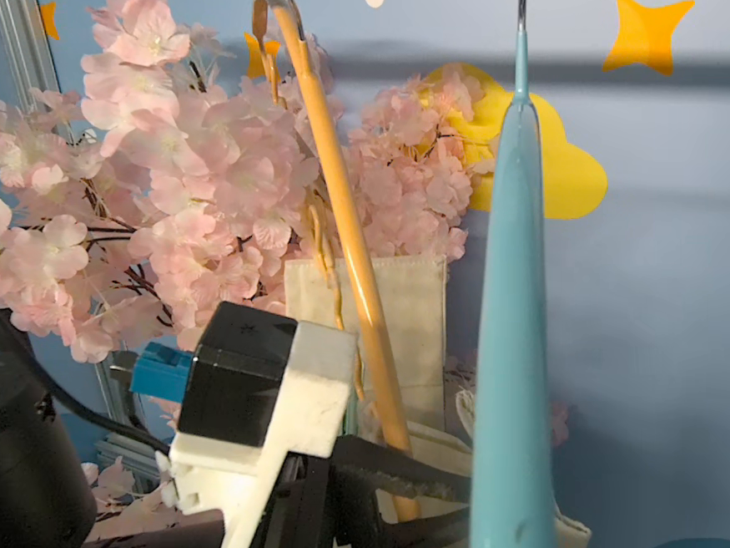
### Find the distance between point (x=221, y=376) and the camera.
18.7 cm, roughly.

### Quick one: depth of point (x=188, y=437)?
Maybe 19.5 cm.

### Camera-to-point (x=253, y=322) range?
It's 20.0 cm away.

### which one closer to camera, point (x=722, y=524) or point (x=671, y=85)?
Point (x=671, y=85) is in front.

